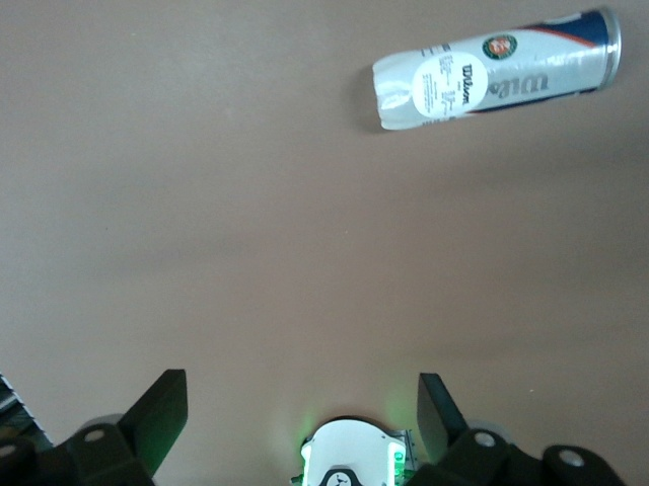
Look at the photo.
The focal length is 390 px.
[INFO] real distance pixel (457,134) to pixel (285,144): 20.7 cm
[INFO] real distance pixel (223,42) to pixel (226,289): 33.6 cm
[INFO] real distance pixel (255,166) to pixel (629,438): 71.1 cm
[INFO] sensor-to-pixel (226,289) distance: 59.7 cm
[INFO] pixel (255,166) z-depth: 50.7 cm
